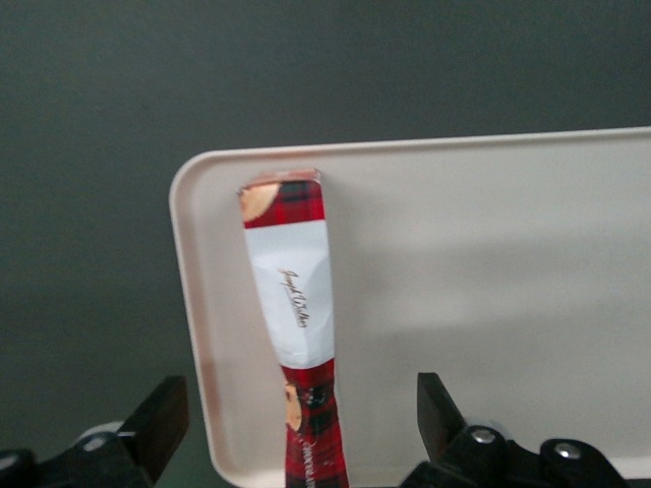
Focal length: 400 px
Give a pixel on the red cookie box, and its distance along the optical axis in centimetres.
301,337, 20 centimetres

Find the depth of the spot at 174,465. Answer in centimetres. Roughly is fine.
Around 29 centimetres.

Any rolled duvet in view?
No.

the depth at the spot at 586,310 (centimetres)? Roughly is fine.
It's 28 centimetres away.

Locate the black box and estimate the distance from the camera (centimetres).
I can't spot any black box.

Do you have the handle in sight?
No.

